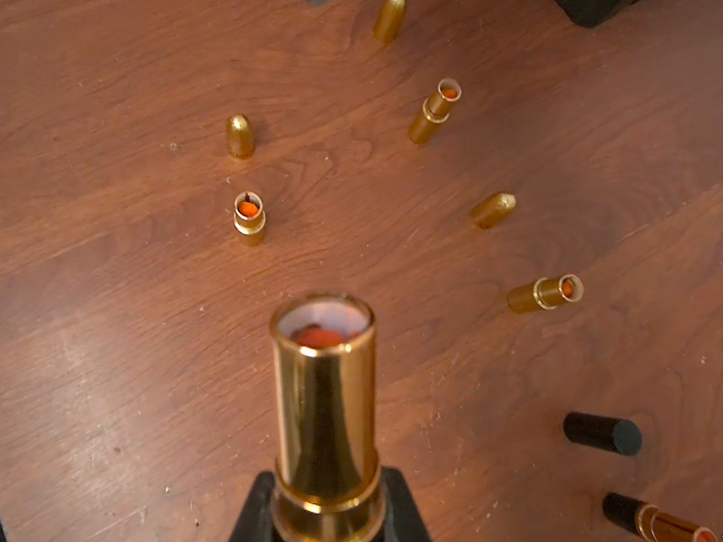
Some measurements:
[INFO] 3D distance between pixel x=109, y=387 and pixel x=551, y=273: 12.5 inches
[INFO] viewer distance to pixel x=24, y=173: 10.9 inches
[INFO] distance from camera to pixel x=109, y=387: 10.5 inches
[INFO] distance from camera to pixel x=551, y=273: 13.7 inches
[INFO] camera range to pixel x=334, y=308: 2.7 inches
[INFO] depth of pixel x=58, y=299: 10.6 inches
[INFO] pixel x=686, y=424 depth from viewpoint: 13.8 inches
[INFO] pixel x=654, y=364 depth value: 13.9 inches
